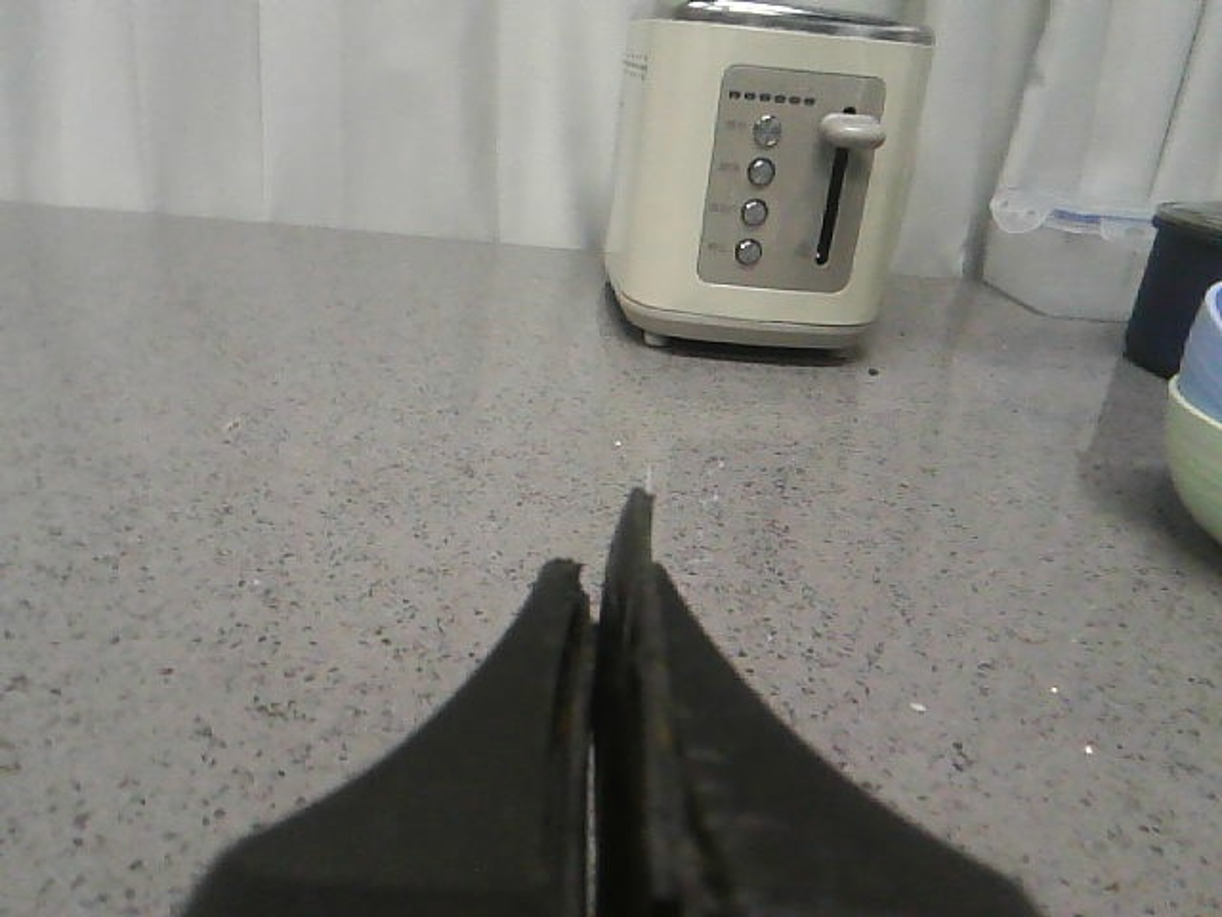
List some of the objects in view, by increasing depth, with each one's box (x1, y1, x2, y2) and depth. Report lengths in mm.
1. cream toaster: [605, 0, 932, 348], 473 mm
2. dark blue container: [1125, 203, 1222, 378], 549 mm

